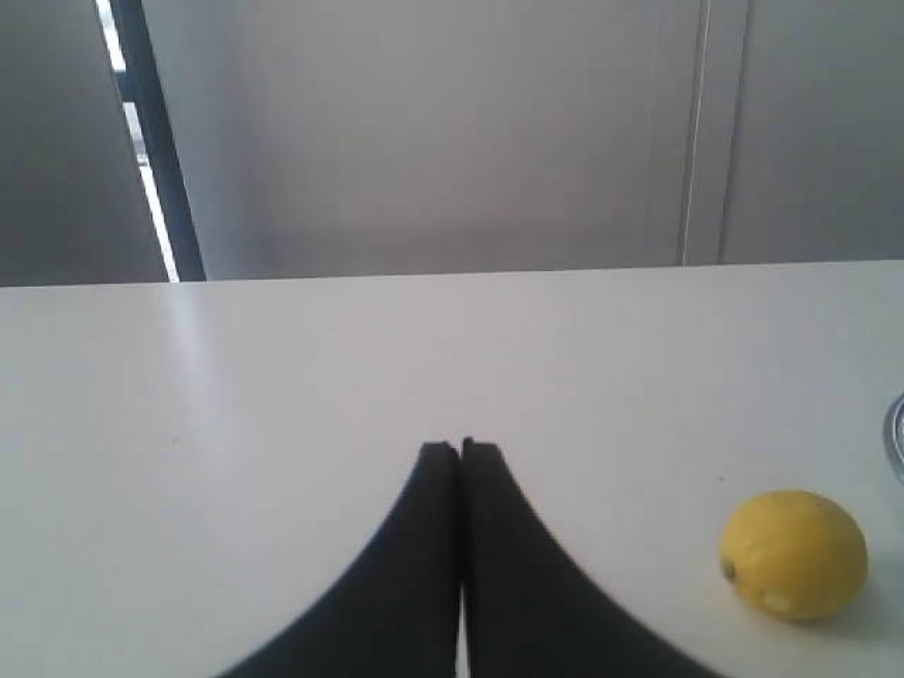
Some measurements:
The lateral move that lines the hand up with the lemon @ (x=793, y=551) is 14.6 cm right.
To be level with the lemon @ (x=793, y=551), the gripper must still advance 14.5 cm.
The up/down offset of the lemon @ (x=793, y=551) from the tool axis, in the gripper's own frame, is 13.2 cm down.
